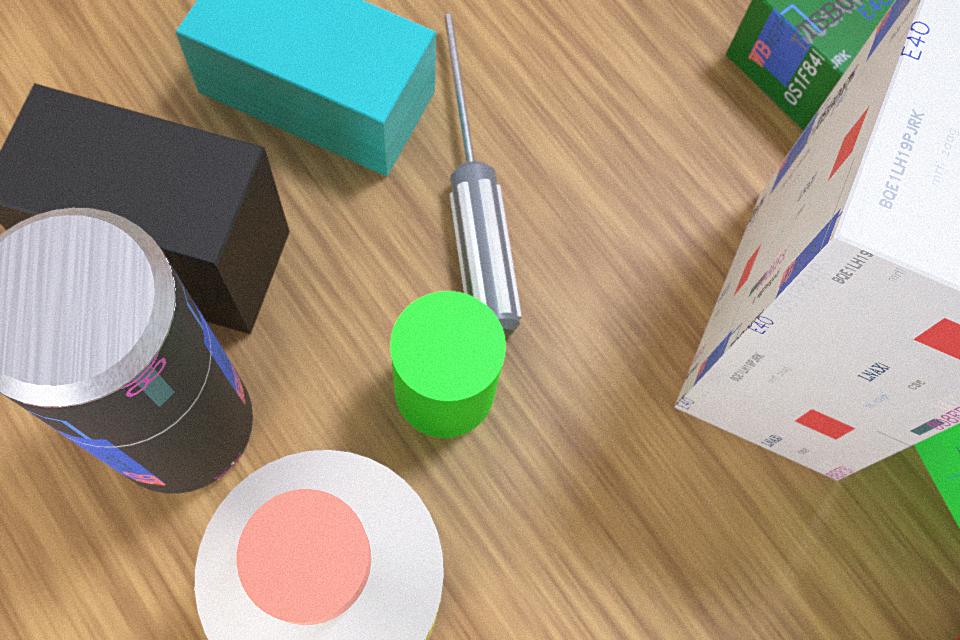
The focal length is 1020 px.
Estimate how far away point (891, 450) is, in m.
0.335
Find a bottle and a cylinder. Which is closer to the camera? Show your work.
Bottle: pixel (320, 555), depth ~ 23.3 cm
Cylinder: pixel (446, 363), depth ~ 33.4 cm
Compare the depths: 23.3 < 33.4
Closer: bottle
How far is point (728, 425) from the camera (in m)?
0.381
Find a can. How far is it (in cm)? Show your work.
Position in the image: (117, 351)
Opposite edges: (24, 408), (194, 305)
Span in pixels = sqrt((194 - 24)**2 + (408 - 305)**2) = 199 px
True span ~ 5.0 cm
Distance from the camera = focal length * true span / span in pixels = 1020 * 5.0 / 199 = 25.6 cm
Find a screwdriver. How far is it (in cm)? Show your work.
Position in the image: (481, 220)
Opposite edges: (450, 179), (495, 172)
Span in pixels = sqrt((495 - 450)**2 + (179 - 172)**2) = 46 px
True span ~ 1.8 cm
Distance from the camera = focal length * true span / span in pixels = 1020 * 1.8 / 46 = 39.9 cm
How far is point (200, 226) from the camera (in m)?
0.329
